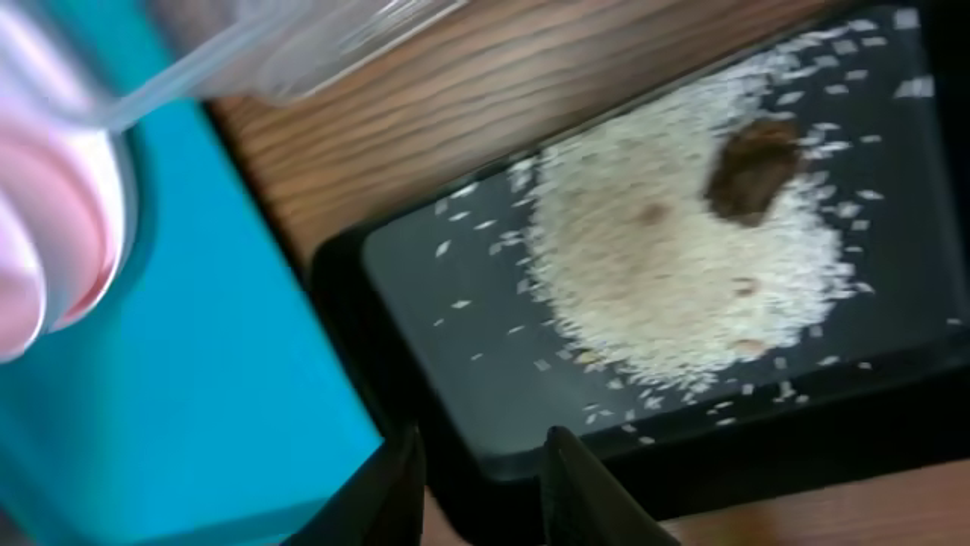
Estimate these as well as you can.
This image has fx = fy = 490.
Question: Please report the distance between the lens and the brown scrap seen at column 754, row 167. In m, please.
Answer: ~0.192 m

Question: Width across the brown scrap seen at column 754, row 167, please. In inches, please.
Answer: ~1.1 in

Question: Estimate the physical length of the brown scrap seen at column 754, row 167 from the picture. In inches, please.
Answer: ~1.8 in

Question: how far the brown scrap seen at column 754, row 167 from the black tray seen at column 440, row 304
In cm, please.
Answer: ~15.3 cm

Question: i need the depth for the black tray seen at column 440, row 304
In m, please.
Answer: ~0.252 m

